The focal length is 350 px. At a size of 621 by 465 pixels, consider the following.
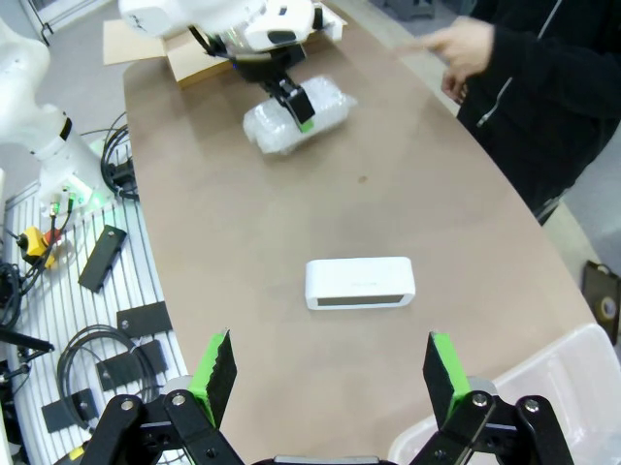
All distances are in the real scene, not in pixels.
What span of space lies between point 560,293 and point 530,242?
0.099 m

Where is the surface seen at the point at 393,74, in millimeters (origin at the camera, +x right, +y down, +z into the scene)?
(175, -353, 675)

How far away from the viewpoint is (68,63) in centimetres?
228.6

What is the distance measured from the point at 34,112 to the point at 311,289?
25.05 inches

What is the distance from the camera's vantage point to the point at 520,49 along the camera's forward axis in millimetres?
406

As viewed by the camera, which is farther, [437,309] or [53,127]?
[53,127]

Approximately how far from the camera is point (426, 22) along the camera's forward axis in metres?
2.206

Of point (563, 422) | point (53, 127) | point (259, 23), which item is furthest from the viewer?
point (53, 127)

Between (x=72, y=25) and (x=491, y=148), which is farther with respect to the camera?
(x=72, y=25)

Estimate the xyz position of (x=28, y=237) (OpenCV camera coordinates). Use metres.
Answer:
(-0.658, -0.006, 0.633)

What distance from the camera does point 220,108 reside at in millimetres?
650

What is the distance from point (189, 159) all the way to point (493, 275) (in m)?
0.547

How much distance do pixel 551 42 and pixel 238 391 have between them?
27.55 inches

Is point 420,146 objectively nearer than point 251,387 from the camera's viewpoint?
No

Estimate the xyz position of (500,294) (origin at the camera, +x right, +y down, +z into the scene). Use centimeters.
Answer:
(28.3, 8.2, 46.9)

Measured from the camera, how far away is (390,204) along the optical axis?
0.541 metres

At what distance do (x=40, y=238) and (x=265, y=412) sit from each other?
2.173 feet

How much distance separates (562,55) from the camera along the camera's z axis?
379mm

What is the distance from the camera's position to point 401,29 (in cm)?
215.3

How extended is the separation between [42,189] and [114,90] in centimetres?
178.3

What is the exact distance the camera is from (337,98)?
527mm

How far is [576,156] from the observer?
529mm

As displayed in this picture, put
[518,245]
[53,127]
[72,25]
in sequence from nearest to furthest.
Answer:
[518,245] < [53,127] < [72,25]
